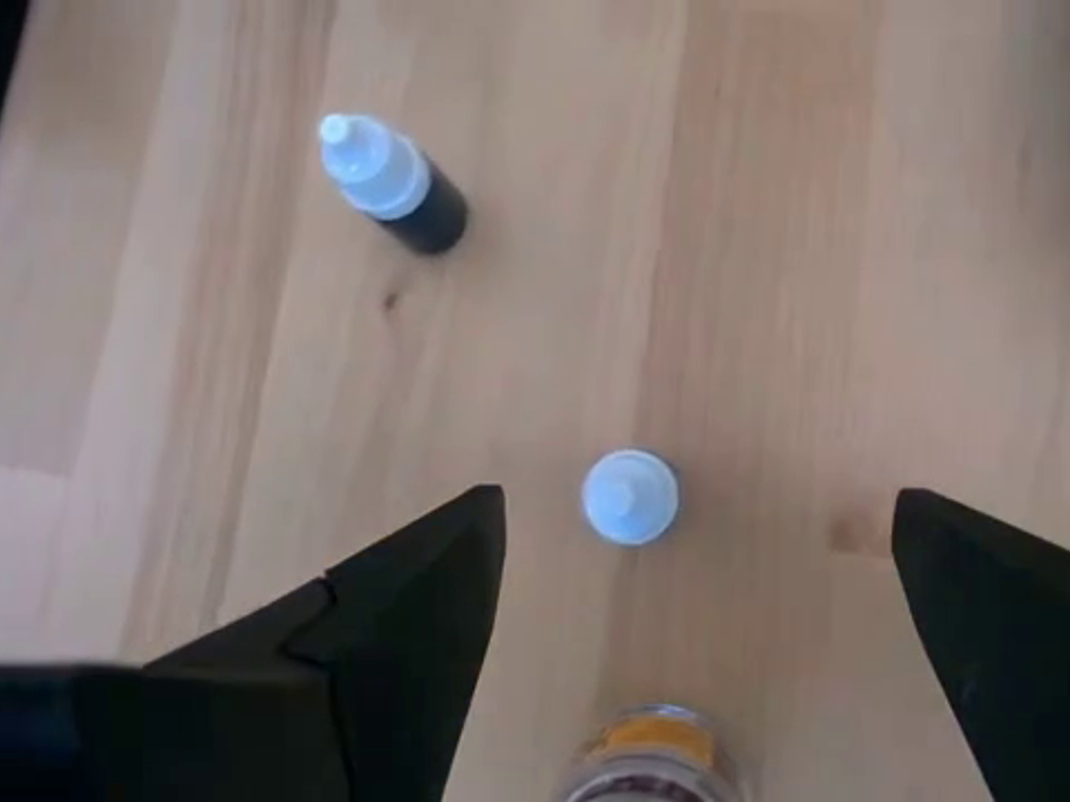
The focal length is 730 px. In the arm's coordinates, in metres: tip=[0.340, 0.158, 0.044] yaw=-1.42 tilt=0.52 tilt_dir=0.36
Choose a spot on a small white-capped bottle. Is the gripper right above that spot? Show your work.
Small white-capped bottle: at (629, 495)
Where the gripper would land: (715, 516)
Error right in the picture ~ -0.015 m
Error up in the picture ~ 0.004 m
Picture right, in the arm's axes = (cos(yaw), sin(yaw)) = (cos(-1.42), sin(-1.42)) = (0.150, -0.989)
Picture up, in the arm's axes = (-sin(yaw), cos(yaw)) = (0.989, 0.150)
Move = error right * picture right + error up * picture up = -0.015 * (0.150, -0.989) + 0.004 * (0.989, 0.150) = (0.002, 0.015) m
Target = tip + move = (0.340, 0.158) + (0.002, 0.015) = (0.342, 0.173) m
Length of the move = sqrt(0.002**2 + 0.015**2) = 0.015 m
Lined up (within 0.02 m)? 0.015 < 0.02, so yes
